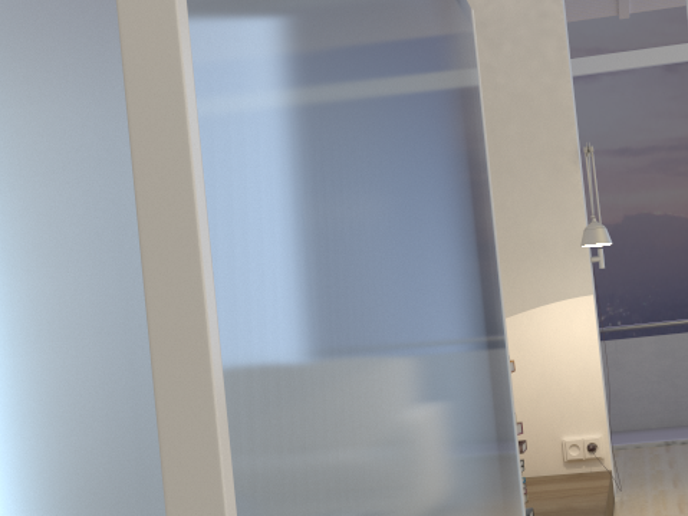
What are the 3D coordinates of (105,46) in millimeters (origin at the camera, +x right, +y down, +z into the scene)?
(-138, -123, 760)

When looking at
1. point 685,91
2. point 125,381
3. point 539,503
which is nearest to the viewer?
point 125,381

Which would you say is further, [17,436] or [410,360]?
[410,360]

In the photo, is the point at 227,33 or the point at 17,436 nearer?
the point at 17,436

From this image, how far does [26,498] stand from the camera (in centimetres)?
76

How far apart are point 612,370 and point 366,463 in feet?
30.8

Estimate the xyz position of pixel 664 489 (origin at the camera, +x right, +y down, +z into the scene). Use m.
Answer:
(1.74, 1.26, 6.79)

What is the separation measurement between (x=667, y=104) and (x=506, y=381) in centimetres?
1378

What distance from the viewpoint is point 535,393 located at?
21.9ft

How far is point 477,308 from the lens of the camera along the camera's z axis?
197 cm

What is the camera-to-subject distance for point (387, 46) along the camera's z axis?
143 cm

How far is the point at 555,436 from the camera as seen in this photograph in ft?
21.8

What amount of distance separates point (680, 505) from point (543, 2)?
271cm

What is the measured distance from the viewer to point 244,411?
78cm

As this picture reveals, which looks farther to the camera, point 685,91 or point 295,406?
point 685,91

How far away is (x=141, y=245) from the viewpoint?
74 centimetres

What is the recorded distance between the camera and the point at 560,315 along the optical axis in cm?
666

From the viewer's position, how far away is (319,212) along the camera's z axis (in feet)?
3.38

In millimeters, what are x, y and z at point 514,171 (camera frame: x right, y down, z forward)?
(911, -458, 6751)

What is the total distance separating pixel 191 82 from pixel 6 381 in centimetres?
21

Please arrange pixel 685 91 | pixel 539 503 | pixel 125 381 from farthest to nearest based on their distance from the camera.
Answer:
pixel 685 91 > pixel 539 503 > pixel 125 381

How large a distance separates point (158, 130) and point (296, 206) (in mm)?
231

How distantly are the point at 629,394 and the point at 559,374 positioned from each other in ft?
12.3
